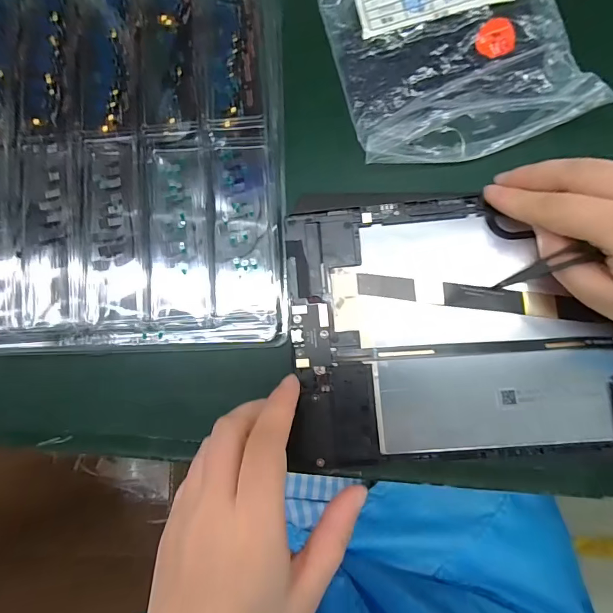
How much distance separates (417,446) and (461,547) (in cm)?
22.1

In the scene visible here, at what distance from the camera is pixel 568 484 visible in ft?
0.775

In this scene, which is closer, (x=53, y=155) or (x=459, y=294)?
(x=459, y=294)

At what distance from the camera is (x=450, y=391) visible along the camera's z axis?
0.732ft

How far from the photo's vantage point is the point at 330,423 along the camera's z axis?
21.8cm

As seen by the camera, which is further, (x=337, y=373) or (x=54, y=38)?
(x=54, y=38)

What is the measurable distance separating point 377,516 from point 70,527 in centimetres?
85.2

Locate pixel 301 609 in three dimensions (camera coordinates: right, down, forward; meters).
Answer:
(-0.002, 0.126, 0.162)

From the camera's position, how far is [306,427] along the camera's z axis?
0.719ft

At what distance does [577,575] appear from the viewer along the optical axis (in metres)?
0.375

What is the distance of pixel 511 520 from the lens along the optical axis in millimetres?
370

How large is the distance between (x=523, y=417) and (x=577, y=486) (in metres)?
0.065

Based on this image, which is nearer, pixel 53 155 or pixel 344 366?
pixel 344 366

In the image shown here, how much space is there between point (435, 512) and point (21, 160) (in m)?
0.442

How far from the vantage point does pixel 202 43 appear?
260 millimetres

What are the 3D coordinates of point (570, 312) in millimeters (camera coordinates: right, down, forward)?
(148, 4, 220)

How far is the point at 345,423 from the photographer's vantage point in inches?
8.58

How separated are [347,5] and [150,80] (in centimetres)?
14.1

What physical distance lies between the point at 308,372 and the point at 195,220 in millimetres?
117

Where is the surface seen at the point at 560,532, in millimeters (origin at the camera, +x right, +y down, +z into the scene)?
(245, 218, 380)

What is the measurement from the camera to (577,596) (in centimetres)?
36.5
